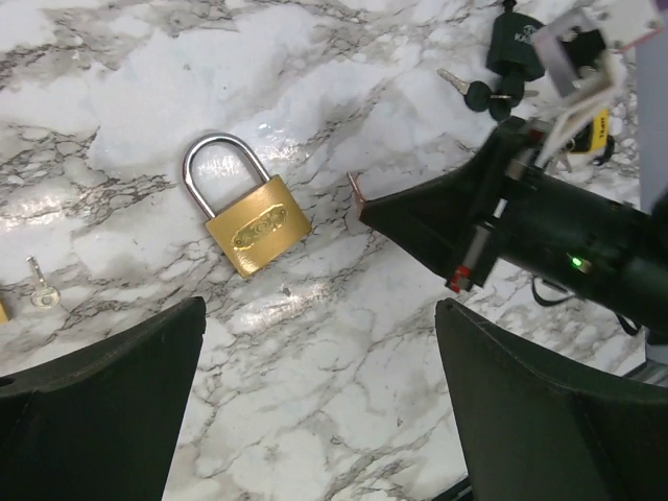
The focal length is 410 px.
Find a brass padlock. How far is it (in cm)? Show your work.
Location: (265, 223)
Edges: (198, 139), (280, 254)
Size in pixels = sqrt((280 - 198)**2 + (254 - 139)**2) = 141 px
Physical size ~ 10.1 cm
Distance from the camera = focal length * physical size / size in pixels = 410 * 10.1 / 141 = 29.4 cm
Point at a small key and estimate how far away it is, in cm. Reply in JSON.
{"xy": [45, 297], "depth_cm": 26.3}
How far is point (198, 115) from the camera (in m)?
0.29
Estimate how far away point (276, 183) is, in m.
0.30
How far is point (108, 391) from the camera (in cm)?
8.7
